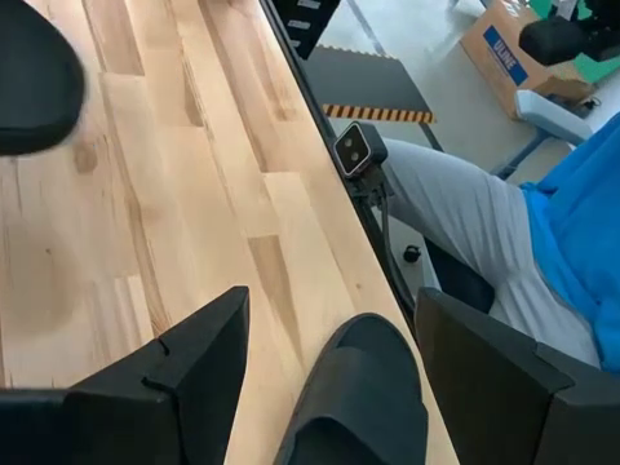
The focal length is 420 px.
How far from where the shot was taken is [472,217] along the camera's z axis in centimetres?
78.8

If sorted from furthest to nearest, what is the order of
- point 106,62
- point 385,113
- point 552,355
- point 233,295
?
point 385,113 → point 106,62 → point 233,295 → point 552,355

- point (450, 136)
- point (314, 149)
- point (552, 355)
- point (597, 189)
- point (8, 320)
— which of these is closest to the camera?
point (552, 355)

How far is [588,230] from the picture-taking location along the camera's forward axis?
0.66 meters

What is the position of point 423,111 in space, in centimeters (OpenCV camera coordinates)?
(63.9, -68.3, 238.0)

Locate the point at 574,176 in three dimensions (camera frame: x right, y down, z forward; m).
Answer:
(0.427, -0.091, 0.680)

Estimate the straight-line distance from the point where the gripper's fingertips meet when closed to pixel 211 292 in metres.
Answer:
0.24

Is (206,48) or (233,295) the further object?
(206,48)

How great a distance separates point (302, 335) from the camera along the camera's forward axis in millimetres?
349

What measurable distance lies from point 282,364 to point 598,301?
1.911 feet

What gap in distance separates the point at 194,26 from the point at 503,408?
52.2cm

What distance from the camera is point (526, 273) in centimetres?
74.0

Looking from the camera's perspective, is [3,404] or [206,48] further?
[206,48]

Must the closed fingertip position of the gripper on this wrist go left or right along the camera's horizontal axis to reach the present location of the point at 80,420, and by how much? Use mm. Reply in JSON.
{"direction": "left", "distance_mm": 28}

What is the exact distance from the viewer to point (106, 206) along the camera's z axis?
0.33 m

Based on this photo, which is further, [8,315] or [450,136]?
[450,136]

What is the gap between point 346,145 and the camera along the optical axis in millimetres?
454

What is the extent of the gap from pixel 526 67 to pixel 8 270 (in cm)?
325.3

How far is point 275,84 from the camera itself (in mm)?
498

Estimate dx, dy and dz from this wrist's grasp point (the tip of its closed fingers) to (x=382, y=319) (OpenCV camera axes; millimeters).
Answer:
(58, 59, 270)

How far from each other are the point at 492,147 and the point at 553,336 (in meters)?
2.13

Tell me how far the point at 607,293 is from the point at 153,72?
2.299 feet

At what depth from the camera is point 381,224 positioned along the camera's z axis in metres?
0.45

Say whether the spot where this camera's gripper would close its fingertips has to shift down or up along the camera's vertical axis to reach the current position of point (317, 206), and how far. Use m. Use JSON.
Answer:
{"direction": "up", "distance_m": 0.047}

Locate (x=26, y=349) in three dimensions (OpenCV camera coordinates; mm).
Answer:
(-176, 73, 254)

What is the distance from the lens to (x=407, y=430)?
30.2 centimetres

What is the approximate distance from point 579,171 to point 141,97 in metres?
0.65
